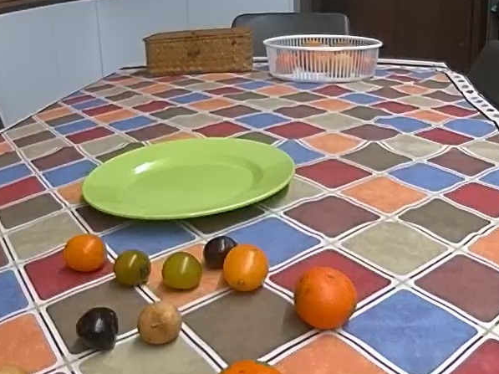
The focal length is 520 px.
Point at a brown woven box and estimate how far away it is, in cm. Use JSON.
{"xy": [174, 51], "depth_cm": 112.0}
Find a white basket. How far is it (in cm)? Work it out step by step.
Location: (304, 58)
Edge pixels: (267, 58), (377, 58)
Size in pixels = 377 - 267 = 110 px
Real size ~ 23.0 cm
Distance = focal length * real size / size in pixels = 520 * 23.0 / 110 = 108.7 cm
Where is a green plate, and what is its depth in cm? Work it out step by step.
Location: (179, 179)
Edge pixels: (82, 187), (292, 170)
Size in pixels = sqrt((292 - 82)**2 + (187 - 170)**2) = 211 px
Real size ~ 21.6 cm
Distance = focal length * real size / size in pixels = 520 * 21.6 / 211 = 53.2 cm
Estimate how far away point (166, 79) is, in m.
1.106
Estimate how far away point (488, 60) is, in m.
0.949
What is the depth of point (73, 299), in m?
0.354
